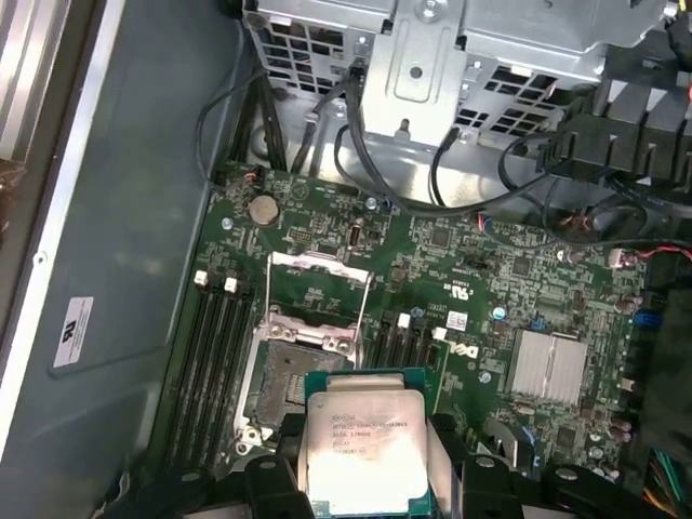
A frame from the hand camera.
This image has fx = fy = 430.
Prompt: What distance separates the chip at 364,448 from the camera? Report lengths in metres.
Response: Maybe 0.154 metres.

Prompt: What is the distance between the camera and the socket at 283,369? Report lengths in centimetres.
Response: The socket at 283,369 sits about 28.8 centimetres away.

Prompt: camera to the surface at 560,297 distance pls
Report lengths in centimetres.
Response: I'd estimate 29.1 centimetres.

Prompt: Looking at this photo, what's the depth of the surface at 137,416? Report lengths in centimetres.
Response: 27.5 centimetres or so.

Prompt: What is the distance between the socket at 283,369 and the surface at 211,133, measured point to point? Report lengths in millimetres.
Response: I'd say 164 millimetres.

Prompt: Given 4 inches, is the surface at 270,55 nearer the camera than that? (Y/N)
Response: N.

